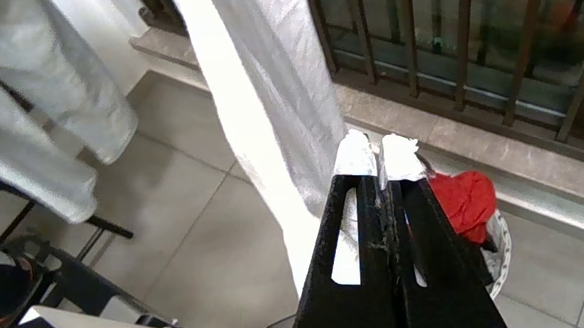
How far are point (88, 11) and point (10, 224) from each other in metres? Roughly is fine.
Roughly 0.8 metres.
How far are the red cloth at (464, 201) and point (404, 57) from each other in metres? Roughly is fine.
Roughly 0.4 metres.
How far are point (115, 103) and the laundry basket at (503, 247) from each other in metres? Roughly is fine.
Roughly 1.0 metres.
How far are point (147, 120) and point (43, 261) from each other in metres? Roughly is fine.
Roughly 1.3 metres.
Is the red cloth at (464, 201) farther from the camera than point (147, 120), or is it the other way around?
Point (147, 120).
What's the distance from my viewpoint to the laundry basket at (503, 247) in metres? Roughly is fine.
Roughly 0.9 metres.
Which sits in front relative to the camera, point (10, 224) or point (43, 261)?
Point (43, 261).
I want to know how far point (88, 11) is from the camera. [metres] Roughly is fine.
Roughly 1.6 metres.
